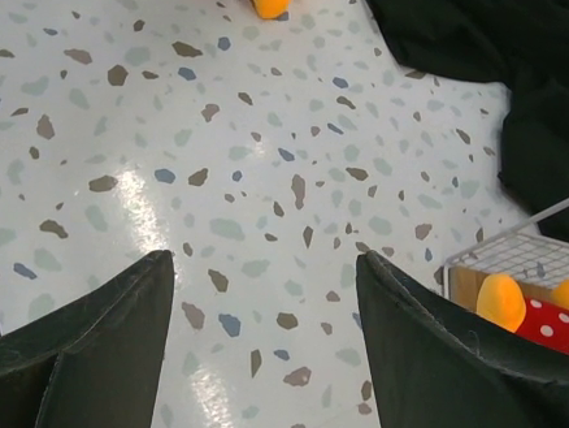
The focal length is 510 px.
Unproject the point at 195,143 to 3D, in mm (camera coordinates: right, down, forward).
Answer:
(-71, -56, 404)

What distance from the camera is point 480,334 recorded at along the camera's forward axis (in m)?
0.086

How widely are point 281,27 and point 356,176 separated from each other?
6.47 inches

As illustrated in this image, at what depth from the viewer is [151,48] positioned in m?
0.426

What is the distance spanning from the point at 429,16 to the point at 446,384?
20.34 inches

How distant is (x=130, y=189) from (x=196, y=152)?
0.061 metres

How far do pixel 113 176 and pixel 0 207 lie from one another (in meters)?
0.078

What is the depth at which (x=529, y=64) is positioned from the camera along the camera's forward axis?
1.767 feet

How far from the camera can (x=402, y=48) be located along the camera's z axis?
51.5 cm

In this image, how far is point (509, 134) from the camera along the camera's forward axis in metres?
0.509

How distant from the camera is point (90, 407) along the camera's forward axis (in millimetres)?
81

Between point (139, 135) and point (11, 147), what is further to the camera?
point (139, 135)

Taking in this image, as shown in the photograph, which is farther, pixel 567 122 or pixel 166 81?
pixel 567 122

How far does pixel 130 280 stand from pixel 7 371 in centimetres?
5.4

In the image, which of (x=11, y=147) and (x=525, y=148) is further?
(x=525, y=148)

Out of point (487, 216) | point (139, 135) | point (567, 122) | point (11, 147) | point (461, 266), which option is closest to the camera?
point (11, 147)

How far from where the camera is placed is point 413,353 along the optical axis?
92 millimetres

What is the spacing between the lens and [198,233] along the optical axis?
37.5cm

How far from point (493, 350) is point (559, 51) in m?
0.535

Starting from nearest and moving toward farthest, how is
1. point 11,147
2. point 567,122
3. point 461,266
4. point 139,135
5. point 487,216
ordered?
point 11,147 < point 139,135 < point 461,266 < point 487,216 < point 567,122

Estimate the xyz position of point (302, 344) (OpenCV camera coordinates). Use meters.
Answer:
(0.012, 0.093, 0.368)

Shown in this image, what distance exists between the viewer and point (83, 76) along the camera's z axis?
1.297ft

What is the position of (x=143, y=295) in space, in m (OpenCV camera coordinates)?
(-0.031, 0.018, 0.112)
